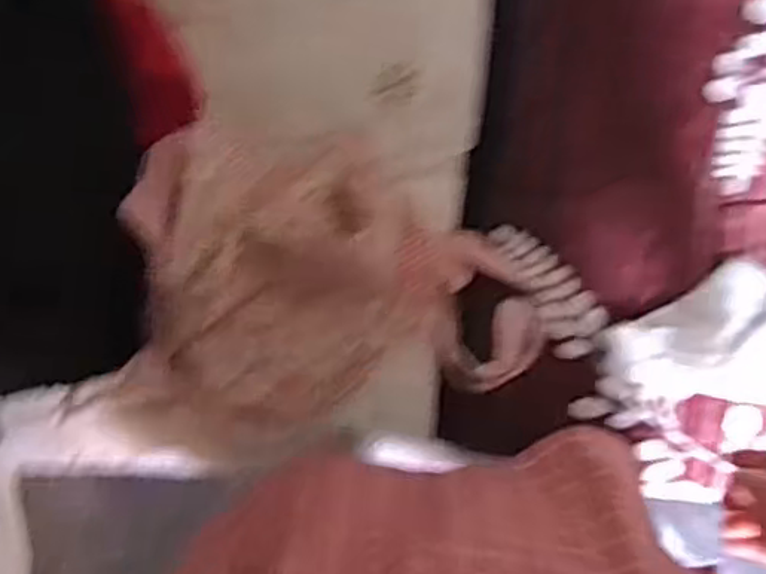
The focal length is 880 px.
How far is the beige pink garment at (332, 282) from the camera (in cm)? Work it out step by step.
Edge pixels: (148, 338), (545, 338)
Physical size: about 30.7 cm
Size in pixels = 545 - 148 = 397 px
Distance = focal length * physical size / size in pixels = 880 * 30.7 / 397 = 68.1 cm
